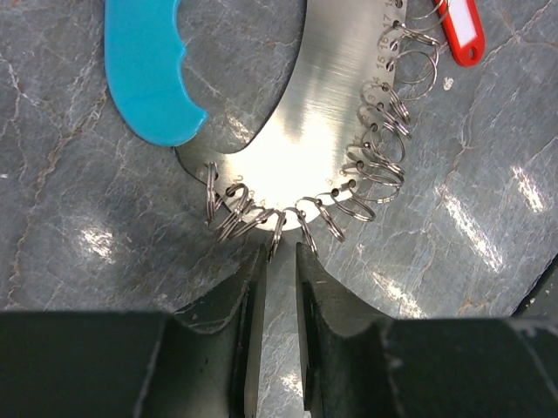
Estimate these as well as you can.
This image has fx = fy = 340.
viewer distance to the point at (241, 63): 14cm
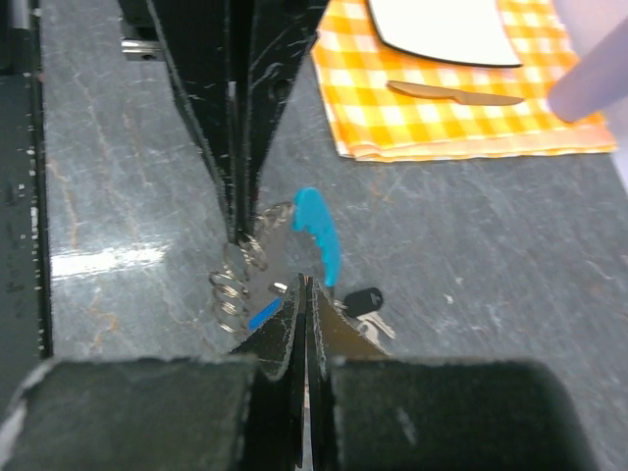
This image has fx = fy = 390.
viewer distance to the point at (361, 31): 46cm
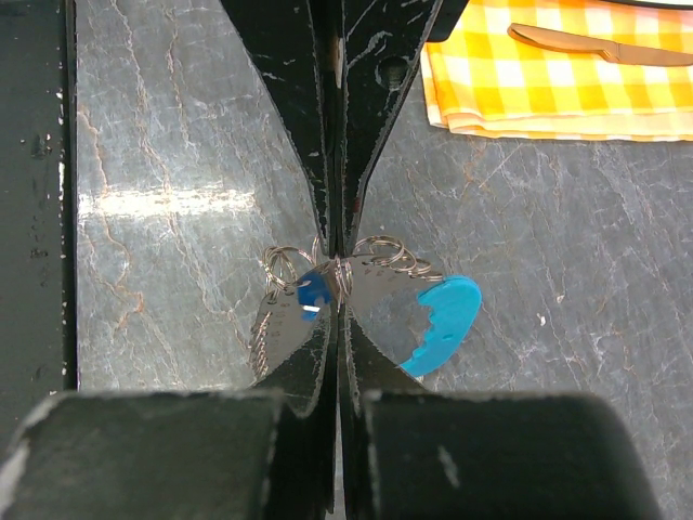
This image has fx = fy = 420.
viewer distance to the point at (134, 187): 30cm
